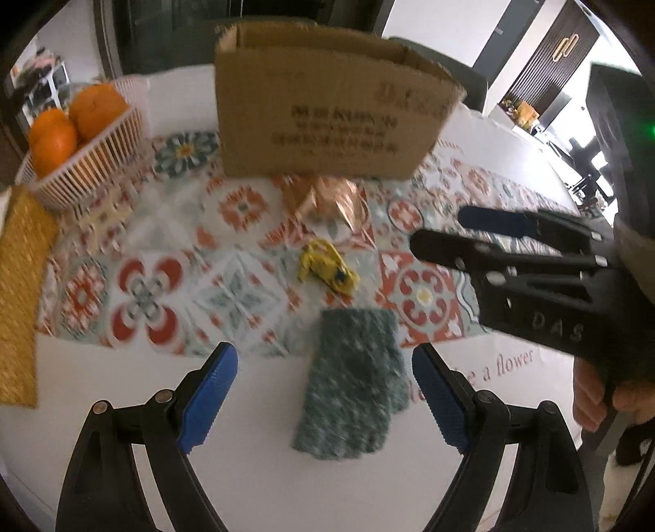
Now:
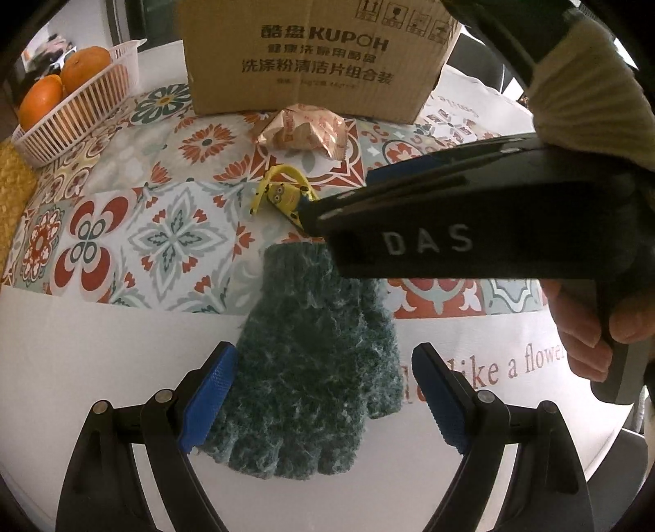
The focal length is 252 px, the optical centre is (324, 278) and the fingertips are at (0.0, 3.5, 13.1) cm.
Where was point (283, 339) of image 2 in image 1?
[341, 370]
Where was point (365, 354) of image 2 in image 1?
[391, 376]
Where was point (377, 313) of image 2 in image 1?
[394, 349]
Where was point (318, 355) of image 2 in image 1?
[363, 378]
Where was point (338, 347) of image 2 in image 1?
[375, 372]
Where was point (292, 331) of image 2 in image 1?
[345, 364]
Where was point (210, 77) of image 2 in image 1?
[243, 146]
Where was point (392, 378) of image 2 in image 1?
[404, 387]
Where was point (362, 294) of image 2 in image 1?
[386, 339]
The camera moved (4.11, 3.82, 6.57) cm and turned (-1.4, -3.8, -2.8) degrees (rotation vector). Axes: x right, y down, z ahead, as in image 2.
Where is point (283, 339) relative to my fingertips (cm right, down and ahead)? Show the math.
Match in image 1: (341, 370)
Lens distortion: small
Without the rotation = (341, 370) rotated by (1.4, 3.8, 2.8) degrees = (353, 365)
Parallax in x = 353 - 283 = 70 px
Pixels from centre = 353 - 324 = 29 px
Depth = (focal length * move right - pixels from centre * move ahead) / parallax = (252 * 4.11 - 29 * 6.57) / 70 = (1035.72 - 190.53) / 70 = 845.19 / 70 = 12.1 cm
Right of the camera = (x - centre x) * depth / focal length = (283 - 324) * 12.1 / 252 = -2.0 cm
Down from the camera = (y - centre y) * depth / focal length = (339 - 278) * 12.1 / 252 = 2.9 cm
Offset = (right, down, depth) - fingertips = (-2.0, 2.9, 12.1) - (0.0, 3.5, 13.1) = (-2.0, -0.6, -1.0) cm
Is that point where the fingertips would close? maybe
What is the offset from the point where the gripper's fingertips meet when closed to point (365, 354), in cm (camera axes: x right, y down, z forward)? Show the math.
Match in image 1: (391, 376)
Lens distortion: too large to triangulate
Depth ~ 11.7 cm
Right of the camera ~ 2.0 cm
Down from the camera ~ 3.7 cm
Offset = (right, down, depth) - fingertips = (2.0, 3.7, 11.7) - (0.0, 3.5, 13.1) = (2.0, 0.2, -1.4) cm
Is that point where the fingertips would close? yes
